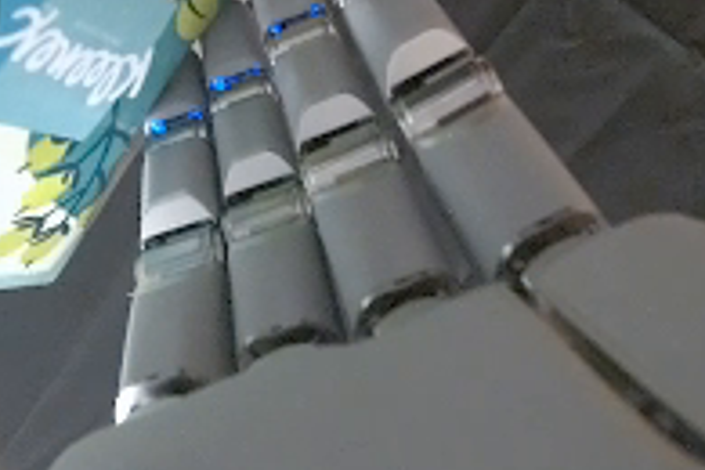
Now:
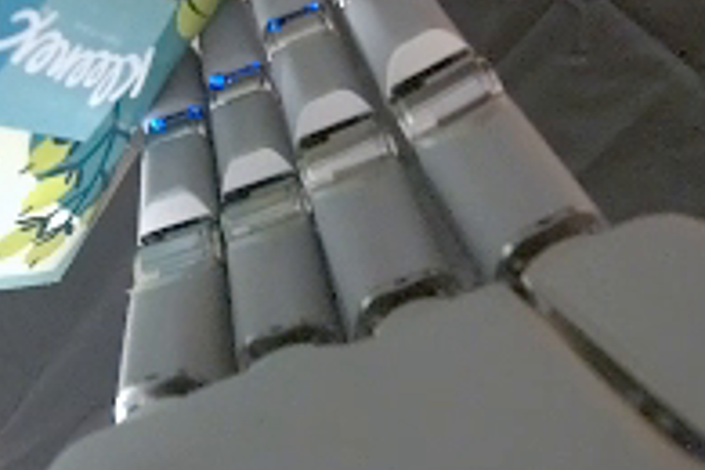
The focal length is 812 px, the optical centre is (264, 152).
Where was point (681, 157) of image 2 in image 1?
[673, 134]
